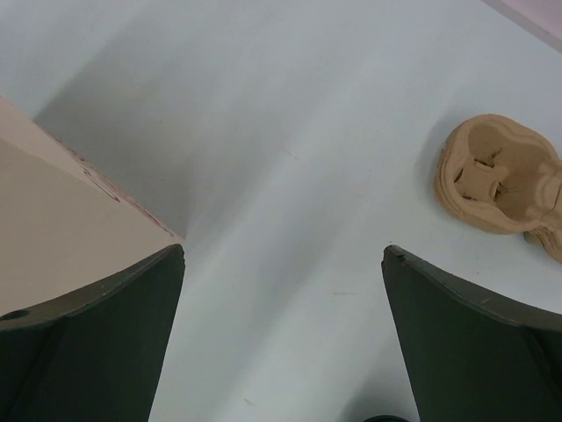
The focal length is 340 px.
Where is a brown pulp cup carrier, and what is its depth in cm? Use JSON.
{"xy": [498, 180], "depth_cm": 35.8}
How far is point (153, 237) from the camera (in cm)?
26.4
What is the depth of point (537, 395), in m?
0.062
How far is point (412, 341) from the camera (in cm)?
11.6
